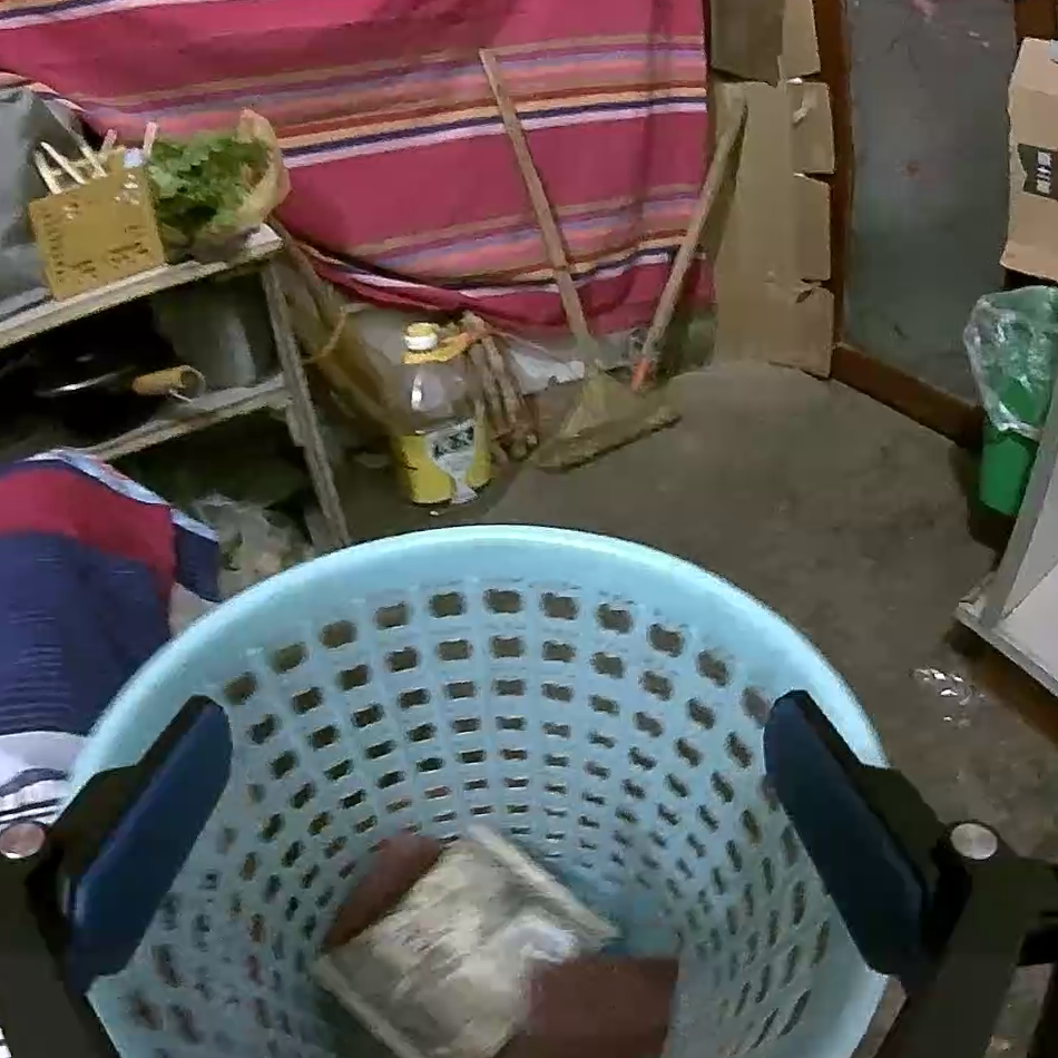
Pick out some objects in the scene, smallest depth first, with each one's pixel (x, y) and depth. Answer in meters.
- cardboard box: [103, 231], 0.681 m
- clear plastic bottle: [443, 457], 1.116 m
- cardboard box: [792, 118], 1.262 m
- broom: [606, 414], 1.349 m
- cardboard box: [782, 321], 1.504 m

